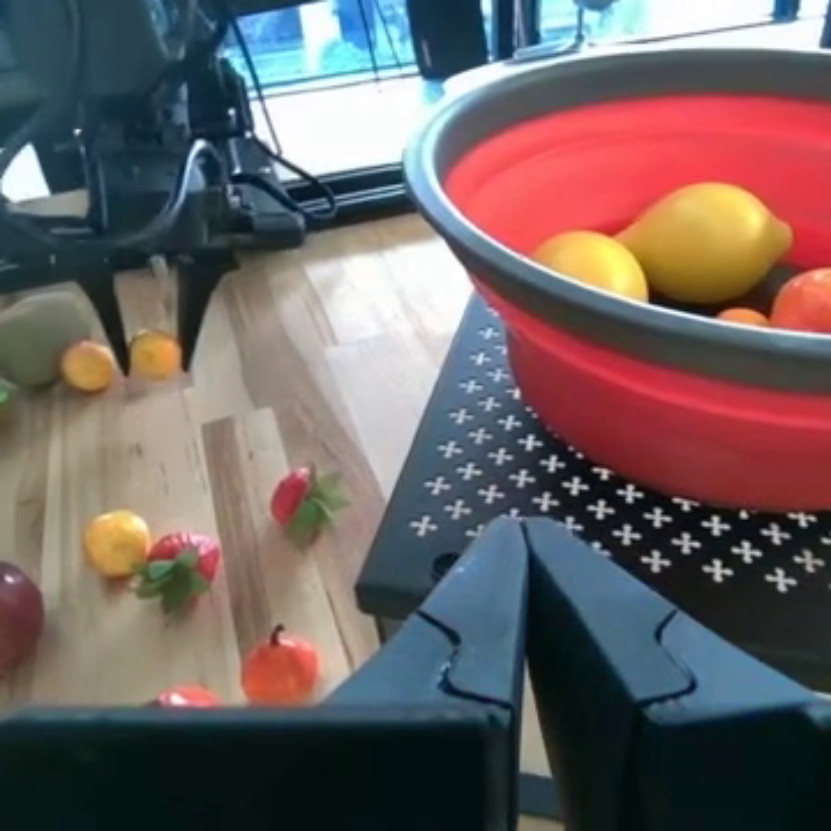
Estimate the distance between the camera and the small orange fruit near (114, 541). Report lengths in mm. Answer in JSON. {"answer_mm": 360}
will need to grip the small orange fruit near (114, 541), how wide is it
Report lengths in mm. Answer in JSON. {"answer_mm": 30}
